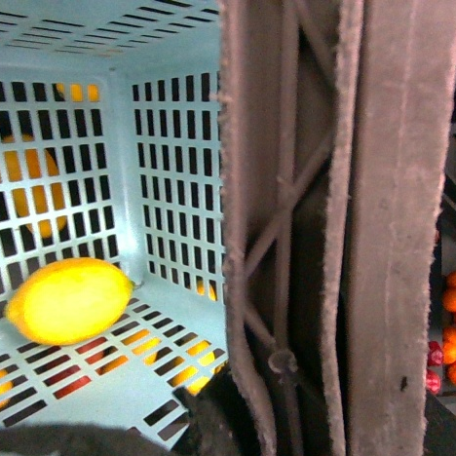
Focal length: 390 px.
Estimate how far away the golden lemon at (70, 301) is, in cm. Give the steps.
True size ≈ 6.7 cm
Opposite edges: (39, 270), (102, 333)
Size in the image = √((102 - 39)² + (333 - 270)²) = 89 px
Depth = focal length · true size / size in the image = 390 · 6.7 / 89 = 29.4 cm
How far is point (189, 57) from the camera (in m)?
0.271
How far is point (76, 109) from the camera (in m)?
0.305
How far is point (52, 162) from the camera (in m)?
0.300
